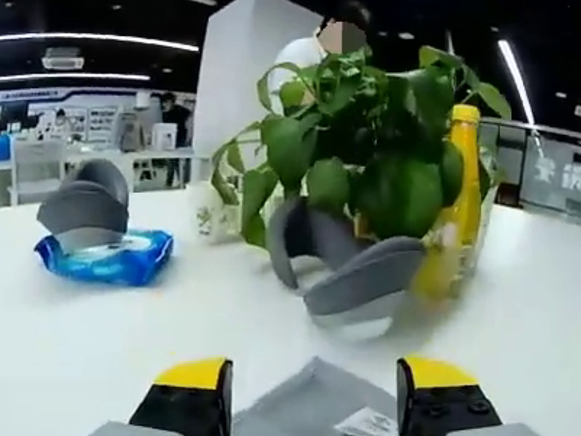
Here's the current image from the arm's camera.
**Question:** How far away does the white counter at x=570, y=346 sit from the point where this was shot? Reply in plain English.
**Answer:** The picture puts the white counter at x=570, y=346 at a depth of 18.1cm.

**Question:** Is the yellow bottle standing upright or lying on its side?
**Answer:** The yellow bottle is standing upright.

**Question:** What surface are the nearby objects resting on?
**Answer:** They are resting on a smooth white tabletop.

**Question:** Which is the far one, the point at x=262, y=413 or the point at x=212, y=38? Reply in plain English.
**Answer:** Of the point at x=262, y=413 and the point at x=212, y=38, the one with the larger depth is the point at x=212, y=38.

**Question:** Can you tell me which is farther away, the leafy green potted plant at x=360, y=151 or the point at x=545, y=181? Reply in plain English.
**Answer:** Given the leafy green potted plant at x=360, y=151 and the point at x=545, y=181, the farther one from the lens is the point at x=545, y=181.

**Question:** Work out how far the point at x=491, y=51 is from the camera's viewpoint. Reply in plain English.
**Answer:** From the lens, the point at x=491, y=51 is about 313.5cm away.

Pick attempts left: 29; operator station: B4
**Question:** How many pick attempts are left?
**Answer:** There are 29 pick attempts left.

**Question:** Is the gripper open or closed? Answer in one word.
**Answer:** Open

